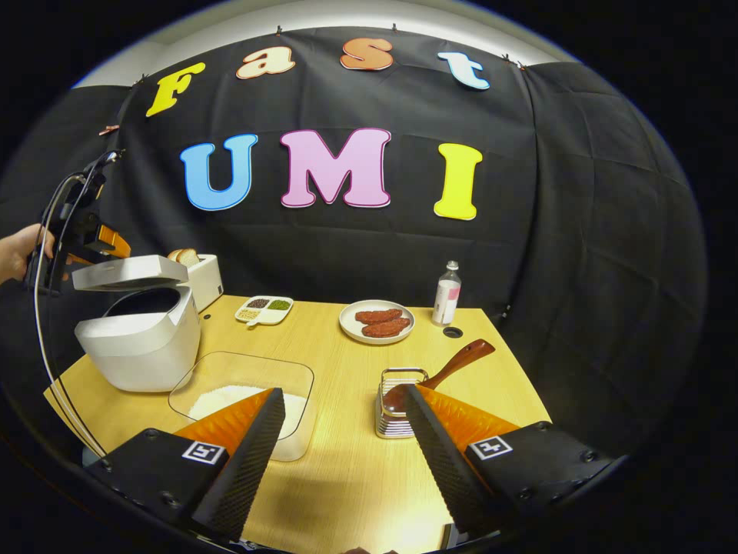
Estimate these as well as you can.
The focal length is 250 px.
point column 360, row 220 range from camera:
77.5cm
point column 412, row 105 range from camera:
63.5cm
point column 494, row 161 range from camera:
72.1cm
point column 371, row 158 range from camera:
70.1cm
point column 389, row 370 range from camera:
35.5cm
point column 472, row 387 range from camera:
41.0cm
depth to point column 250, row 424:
8.6cm
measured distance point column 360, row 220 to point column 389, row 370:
56.3cm
